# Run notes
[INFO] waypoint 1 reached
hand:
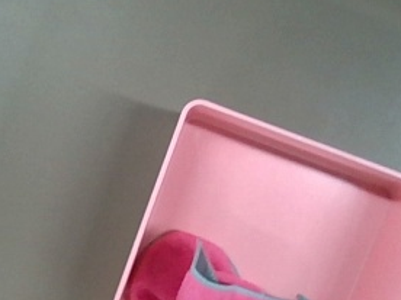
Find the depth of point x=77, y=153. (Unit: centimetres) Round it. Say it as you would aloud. fifty-five centimetres
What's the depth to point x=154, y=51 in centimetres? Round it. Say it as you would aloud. fifty-five centimetres
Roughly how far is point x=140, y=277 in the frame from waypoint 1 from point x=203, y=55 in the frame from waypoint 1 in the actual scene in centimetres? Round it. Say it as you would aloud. twenty-two centimetres
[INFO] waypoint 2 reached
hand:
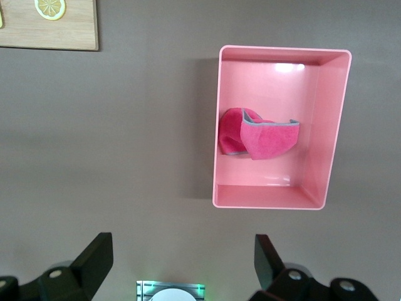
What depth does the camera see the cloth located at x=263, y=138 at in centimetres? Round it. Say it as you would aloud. forty-nine centimetres
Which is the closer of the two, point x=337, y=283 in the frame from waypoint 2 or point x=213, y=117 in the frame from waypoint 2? point x=337, y=283 in the frame from waypoint 2
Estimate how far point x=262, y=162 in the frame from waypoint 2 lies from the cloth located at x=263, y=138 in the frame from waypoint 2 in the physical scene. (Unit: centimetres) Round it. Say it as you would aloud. twelve centimetres
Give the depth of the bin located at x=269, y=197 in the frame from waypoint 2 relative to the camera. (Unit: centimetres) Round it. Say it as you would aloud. fifty-five centimetres
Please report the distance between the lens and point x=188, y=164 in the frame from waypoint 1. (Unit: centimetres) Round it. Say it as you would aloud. fifty-five centimetres
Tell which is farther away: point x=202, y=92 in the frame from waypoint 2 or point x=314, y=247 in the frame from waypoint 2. point x=314, y=247 in the frame from waypoint 2
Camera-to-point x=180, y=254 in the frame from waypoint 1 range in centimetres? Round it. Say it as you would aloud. fifty-three centimetres
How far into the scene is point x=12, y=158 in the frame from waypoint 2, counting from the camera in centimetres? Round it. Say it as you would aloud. fifty-nine centimetres
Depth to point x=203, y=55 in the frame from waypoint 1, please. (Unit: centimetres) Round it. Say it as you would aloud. fifty-five centimetres
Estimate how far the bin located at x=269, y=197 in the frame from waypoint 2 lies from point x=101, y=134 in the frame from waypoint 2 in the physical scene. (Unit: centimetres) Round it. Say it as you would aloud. forty-two centimetres
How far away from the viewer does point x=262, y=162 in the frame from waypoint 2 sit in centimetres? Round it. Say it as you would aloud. fifty-nine centimetres
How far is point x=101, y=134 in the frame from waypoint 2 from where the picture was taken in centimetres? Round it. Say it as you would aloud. fifty-seven centimetres
